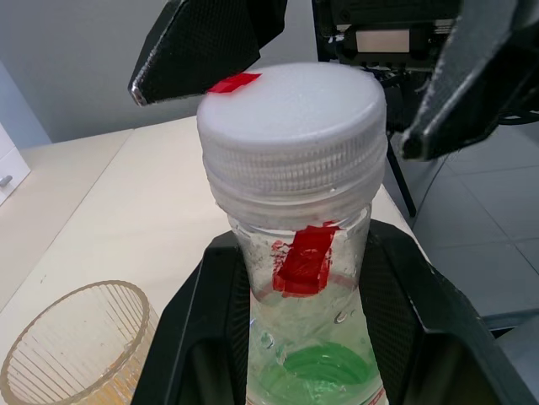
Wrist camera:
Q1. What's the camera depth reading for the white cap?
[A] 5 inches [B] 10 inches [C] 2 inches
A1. C

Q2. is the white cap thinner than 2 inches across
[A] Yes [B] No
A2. A

